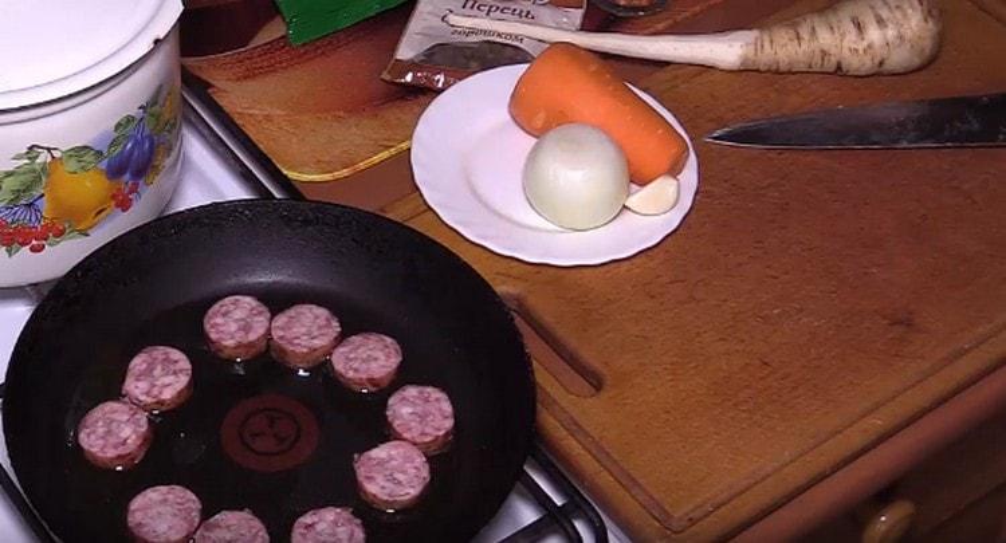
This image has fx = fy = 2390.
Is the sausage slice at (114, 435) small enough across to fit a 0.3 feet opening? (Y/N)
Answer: Y
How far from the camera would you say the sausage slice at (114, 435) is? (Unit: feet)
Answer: Approximately 4.0 feet
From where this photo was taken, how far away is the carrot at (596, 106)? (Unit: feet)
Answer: Approximately 4.6 feet
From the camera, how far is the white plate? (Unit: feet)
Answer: Approximately 4.6 feet
